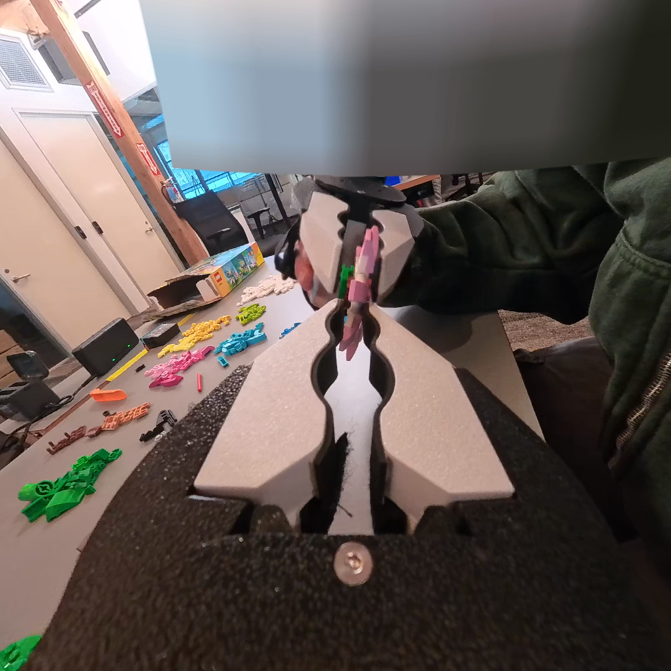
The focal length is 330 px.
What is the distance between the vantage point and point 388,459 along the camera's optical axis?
0.226ft

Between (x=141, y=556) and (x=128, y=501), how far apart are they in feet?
0.040

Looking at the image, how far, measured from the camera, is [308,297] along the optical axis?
0.726 ft

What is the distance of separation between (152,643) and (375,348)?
79mm

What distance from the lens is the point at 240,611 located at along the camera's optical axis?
0.148 ft

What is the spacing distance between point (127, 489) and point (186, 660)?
0.112 feet

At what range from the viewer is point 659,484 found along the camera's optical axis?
175 millimetres

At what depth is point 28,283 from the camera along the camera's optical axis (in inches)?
138.73

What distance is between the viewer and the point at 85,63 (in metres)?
3.023

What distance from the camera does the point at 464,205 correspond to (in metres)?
0.330

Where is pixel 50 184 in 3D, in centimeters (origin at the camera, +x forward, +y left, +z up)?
(383.3, 320.0, 170.9)

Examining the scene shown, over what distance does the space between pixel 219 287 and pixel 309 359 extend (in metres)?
0.714

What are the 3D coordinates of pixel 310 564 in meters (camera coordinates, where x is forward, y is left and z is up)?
(0.049, 0.004, -0.035)

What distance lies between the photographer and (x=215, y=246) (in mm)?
2632

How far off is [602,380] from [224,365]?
0.427 m

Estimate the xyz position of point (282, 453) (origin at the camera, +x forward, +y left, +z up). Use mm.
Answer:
(71, 11, -26)

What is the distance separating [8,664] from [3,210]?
476.9cm

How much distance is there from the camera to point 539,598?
0.045m
